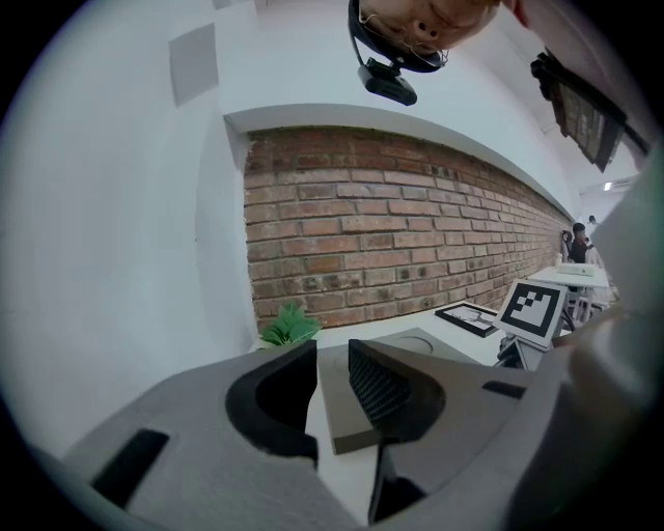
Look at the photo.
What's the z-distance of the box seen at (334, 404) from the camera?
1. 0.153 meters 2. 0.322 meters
1
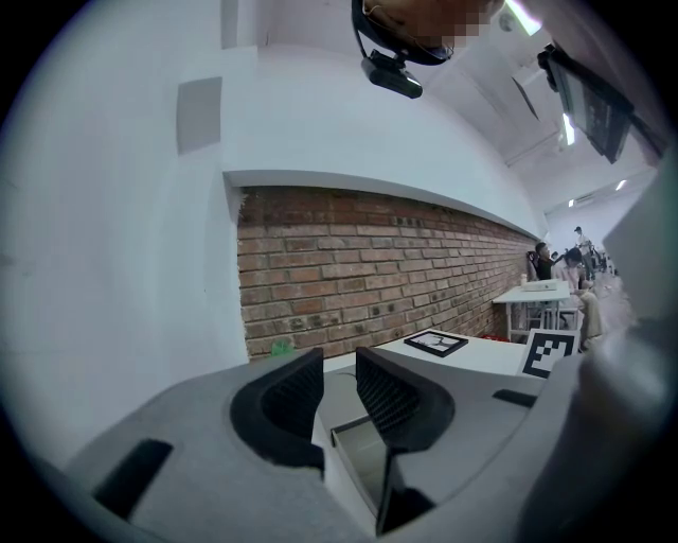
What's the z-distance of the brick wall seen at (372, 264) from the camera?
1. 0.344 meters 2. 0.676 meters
2
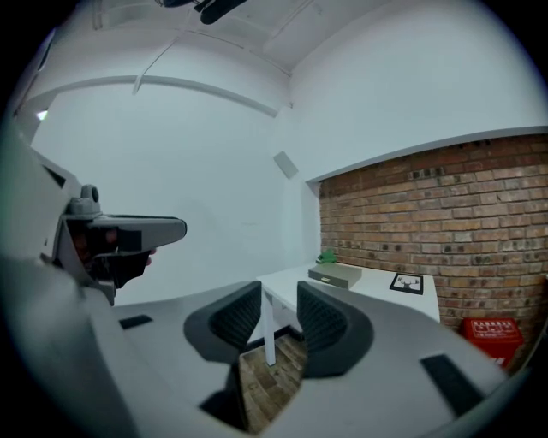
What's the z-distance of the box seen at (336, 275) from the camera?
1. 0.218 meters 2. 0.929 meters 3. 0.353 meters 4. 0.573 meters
4
